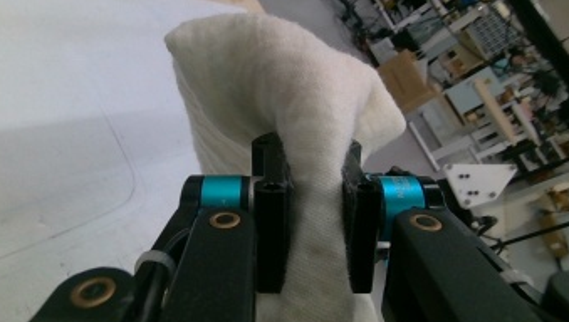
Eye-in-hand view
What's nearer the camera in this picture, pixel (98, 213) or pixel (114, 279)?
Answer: pixel (114, 279)
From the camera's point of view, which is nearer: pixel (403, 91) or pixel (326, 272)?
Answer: pixel (326, 272)
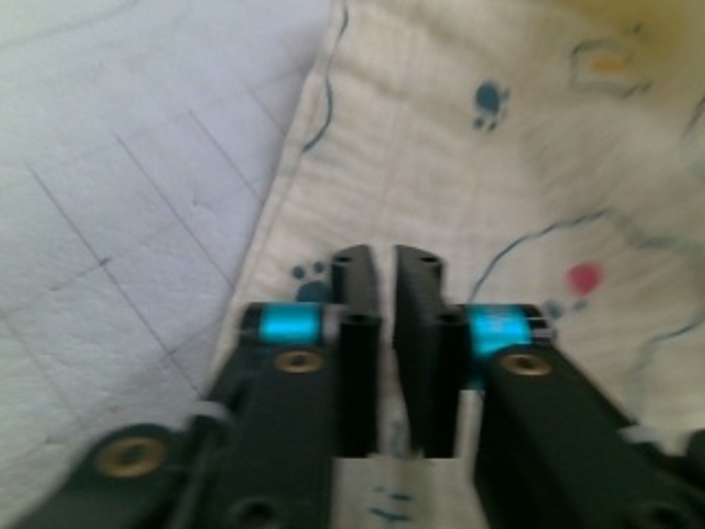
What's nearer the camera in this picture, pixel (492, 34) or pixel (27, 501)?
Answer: pixel (27, 501)
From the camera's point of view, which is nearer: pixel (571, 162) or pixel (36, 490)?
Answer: pixel (36, 490)
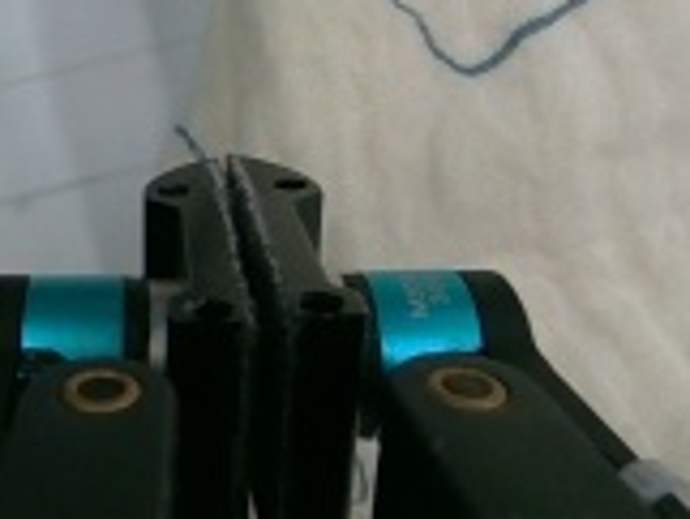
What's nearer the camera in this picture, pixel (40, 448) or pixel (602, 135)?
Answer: pixel (40, 448)
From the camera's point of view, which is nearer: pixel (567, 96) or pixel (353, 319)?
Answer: pixel (353, 319)
